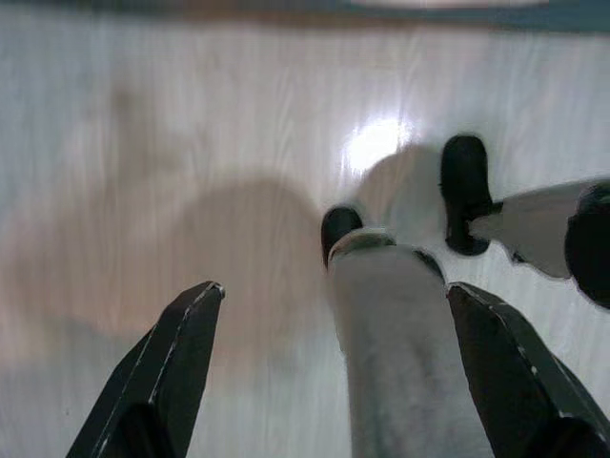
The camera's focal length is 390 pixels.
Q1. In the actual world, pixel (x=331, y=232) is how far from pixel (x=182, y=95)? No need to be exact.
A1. around 0.29 m

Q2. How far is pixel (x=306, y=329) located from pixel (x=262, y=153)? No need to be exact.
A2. around 0.29 m

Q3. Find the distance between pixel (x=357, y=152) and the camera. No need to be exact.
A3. around 0.58 m

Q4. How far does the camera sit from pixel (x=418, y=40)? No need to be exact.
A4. around 0.54 m

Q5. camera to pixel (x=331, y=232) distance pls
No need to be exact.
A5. around 0.57 m

